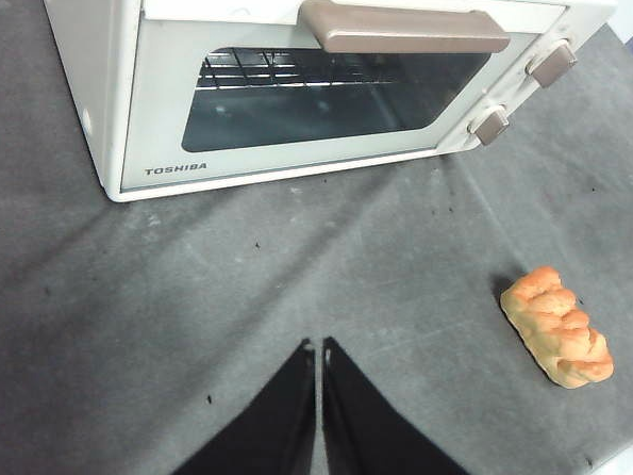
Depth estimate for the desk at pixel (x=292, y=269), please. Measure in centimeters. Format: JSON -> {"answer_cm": 37.9}
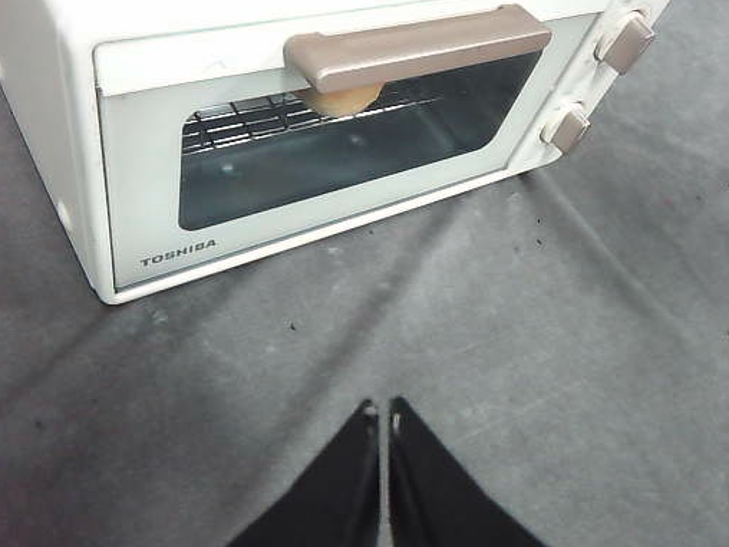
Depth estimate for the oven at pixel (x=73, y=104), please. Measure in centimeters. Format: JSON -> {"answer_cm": 24.5}
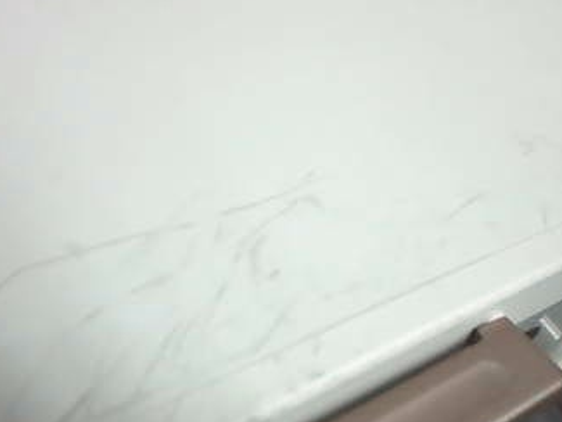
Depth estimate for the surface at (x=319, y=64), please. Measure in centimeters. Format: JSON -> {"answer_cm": 26.1}
